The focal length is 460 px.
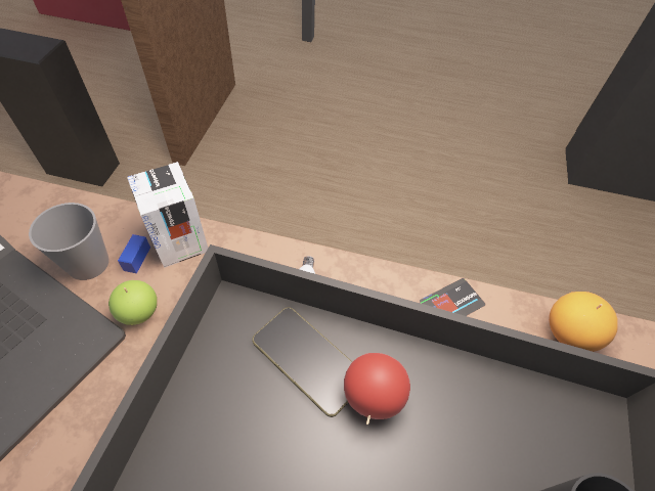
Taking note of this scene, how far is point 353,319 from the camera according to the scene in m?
0.651

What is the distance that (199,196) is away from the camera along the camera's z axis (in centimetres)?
162.2

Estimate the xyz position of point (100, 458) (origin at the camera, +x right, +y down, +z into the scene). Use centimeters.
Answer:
(-23.2, 21.9, 46.7)

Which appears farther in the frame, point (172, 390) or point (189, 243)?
point (189, 243)

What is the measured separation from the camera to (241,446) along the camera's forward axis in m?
0.546

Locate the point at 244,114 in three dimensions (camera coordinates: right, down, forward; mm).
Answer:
(-347, -547, 1897)

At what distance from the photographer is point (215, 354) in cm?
61.2

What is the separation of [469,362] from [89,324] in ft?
1.702

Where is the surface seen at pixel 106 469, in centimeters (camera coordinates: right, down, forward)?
(-23.5, 23.8, 48.6)

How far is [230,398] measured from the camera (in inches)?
22.78

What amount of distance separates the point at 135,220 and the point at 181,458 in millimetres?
383

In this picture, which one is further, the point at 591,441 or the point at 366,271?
the point at 366,271

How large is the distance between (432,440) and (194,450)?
0.287m

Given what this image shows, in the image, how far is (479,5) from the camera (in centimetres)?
252.7

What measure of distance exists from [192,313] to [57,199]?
0.353m

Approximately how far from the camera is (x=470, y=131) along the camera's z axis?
1.898 meters

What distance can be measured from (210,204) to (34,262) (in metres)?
0.935

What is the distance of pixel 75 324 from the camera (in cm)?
61.8

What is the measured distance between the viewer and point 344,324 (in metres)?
0.646

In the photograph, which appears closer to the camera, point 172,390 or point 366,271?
point 172,390

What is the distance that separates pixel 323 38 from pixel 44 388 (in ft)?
6.911
